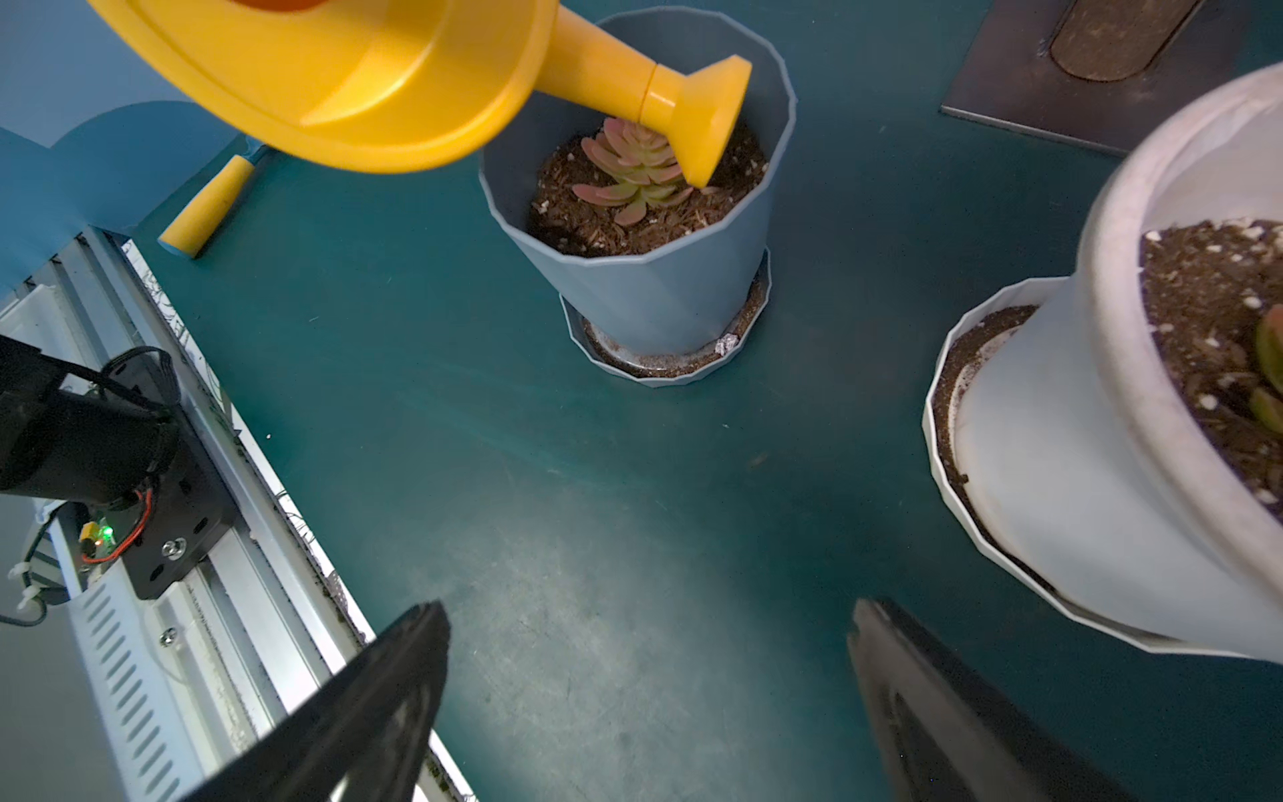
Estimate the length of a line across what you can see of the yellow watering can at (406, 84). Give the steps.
Actual span ≈ 14.9 cm
Endpoints: (160, 74), (743, 98)
Span in the image = √((743 − 160)² + (98 − 74)²) = 583 px
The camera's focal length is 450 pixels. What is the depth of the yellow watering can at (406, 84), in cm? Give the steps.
Depth = focal length × actual span / span in the image = 450 × 14.9 / 583 = 11.5 cm
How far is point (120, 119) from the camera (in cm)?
44.9
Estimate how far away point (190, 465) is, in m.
0.321
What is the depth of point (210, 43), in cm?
9.4
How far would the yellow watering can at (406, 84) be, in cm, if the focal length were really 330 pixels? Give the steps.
Depth = focal length × actual span / span in the image = 330 × 14.9 / 583 = 8.4 cm
